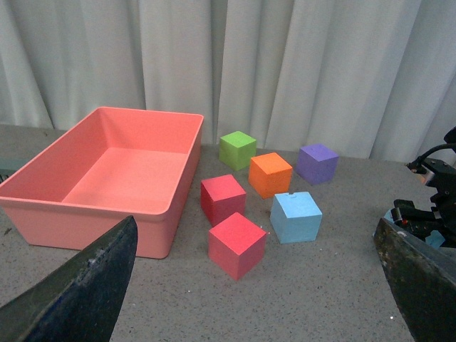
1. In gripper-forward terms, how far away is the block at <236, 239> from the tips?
approximately 0.217 metres
